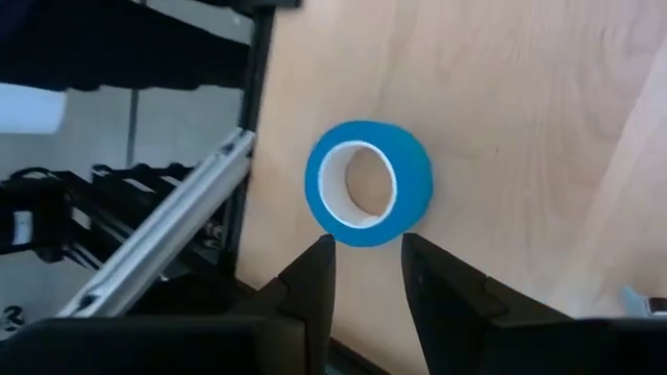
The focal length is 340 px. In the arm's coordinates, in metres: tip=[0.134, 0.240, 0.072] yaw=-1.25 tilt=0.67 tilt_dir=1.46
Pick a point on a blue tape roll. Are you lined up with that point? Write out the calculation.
Blue tape roll: pixel (362, 229)
Spot straight below the gripper: (439, 217)
Gap right in the image ≈ -0.027 m
Gap up in the image ≈ -0.005 m
Image right, in the arm's axes = (cos(yaw), sin(yaw)) = (cos(-1.25), sin(-1.25)) = (0.315, -0.949)
Image up, in the arm's axes = (-sin(yaw), cos(yaw)) = (0.949, 0.315)
Move = gap right × image right + gap up × image up = -0.027 × (0.315, -0.949) + (-0.005) × (0.949, 0.315) = (-0.013, 0.024) m
New position = tip + move = (0.134, 0.240) + (-0.013, 0.024) = (0.121, 0.264) m
Length of the move = √((-0.013)² + 0.024²) = 0.027 m
Lined up (within 0.02 m)? 0.027 ≥ 0.02, so no
